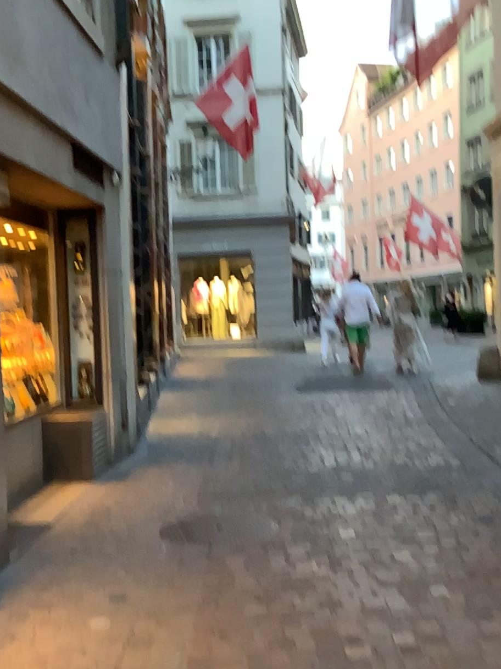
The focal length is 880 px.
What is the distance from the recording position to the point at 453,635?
3.49 m

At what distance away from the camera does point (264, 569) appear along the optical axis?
14.5 ft

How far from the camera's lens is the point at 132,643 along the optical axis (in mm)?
3489

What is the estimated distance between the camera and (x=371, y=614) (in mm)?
3710

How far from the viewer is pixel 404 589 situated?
158 inches

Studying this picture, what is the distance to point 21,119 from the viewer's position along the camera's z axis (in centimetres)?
482

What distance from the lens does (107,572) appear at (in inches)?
173

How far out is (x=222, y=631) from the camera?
3.58 m
